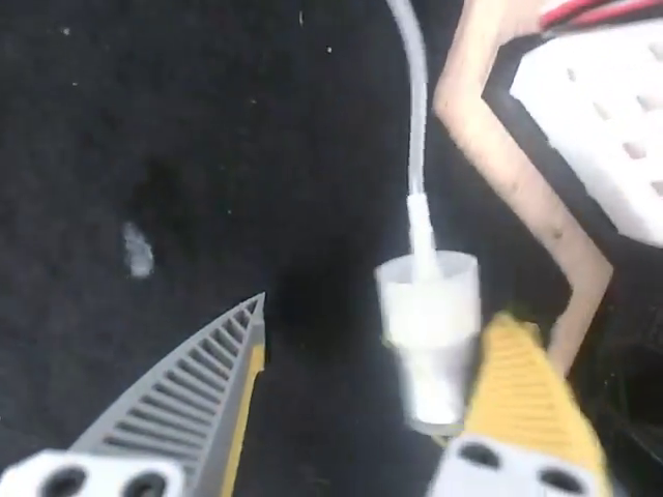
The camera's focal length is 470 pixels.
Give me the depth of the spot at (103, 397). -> 0.144 meters
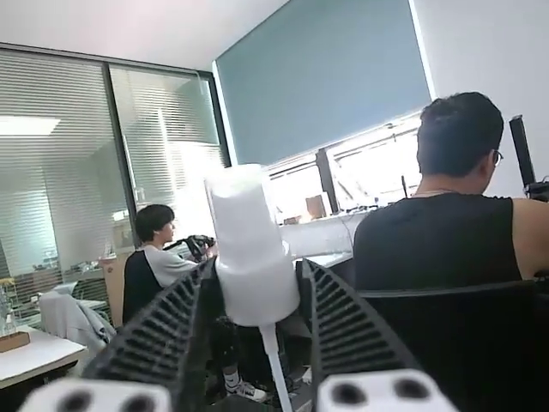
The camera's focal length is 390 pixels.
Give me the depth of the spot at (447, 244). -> 0.762 meters
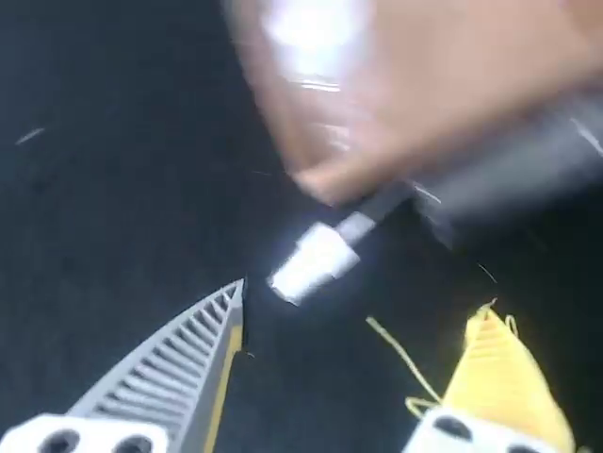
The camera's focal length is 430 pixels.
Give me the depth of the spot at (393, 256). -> 0.232 meters
